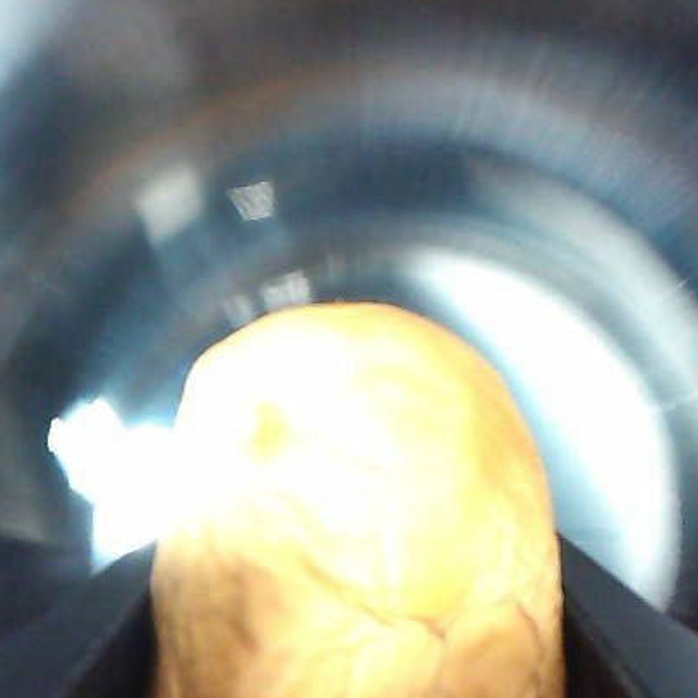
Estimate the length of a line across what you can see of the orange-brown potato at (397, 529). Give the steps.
Physical span ≈ 4.8 cm
Edges: (165, 529), (554, 529)
Span in pixels = 554 − 165 = 389 px
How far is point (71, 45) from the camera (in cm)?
13.0
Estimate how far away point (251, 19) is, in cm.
13.4
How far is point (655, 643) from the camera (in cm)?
8.2
